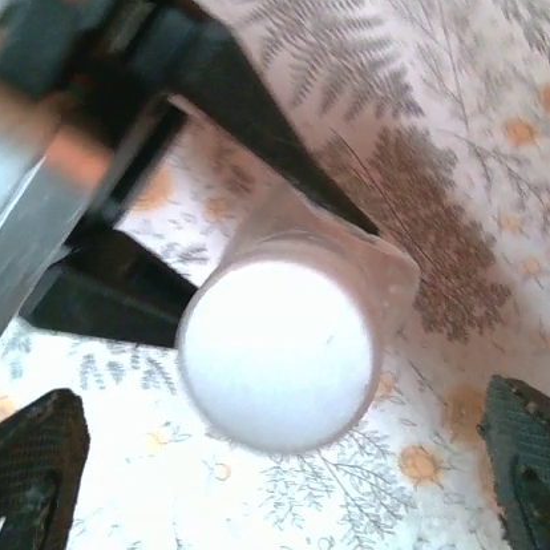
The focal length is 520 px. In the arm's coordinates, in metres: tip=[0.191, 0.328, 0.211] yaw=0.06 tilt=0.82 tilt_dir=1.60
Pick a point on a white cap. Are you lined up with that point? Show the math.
White cap: at (274, 350)
Going straight down, the gripper lands at: (286, 409)
Offset right in the picture ≈ -0.001 m
Offset up in the picture ≈ 0.010 m
Picture right, in the arm's axes = (cos(yaw), sin(yaw)) = (cos(0.06), sin(0.06)) = (0.998, 0.060)
Picture up, in the arm's axes = (-sin(yaw), cos(yaw)) = (-0.060, 0.998)
Move = offset right × picture right + offset up × picture up = -0.001 × (0.998, 0.060) + 0.010 × (-0.060, 0.998) = (-0.002, 0.010) m
Goal = tip + move = (0.191, 0.328) + (-0.002, 0.010) = (0.189, 0.338) m
Distance to move = √((-0.002)² + 0.010²) = 0.010 m
Lined up (within 0.02 m)? 0.010 < 0.02, so yes
